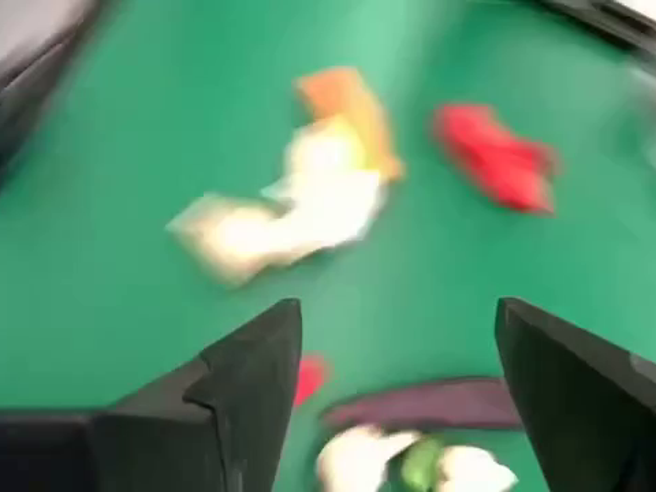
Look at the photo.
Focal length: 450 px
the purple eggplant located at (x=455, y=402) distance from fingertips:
0.217 meters
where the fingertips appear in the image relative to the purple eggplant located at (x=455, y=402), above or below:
above
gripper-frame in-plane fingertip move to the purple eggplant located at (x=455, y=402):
right by 0.057 meters, then down by 0.148 meters
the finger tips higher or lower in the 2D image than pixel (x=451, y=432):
higher
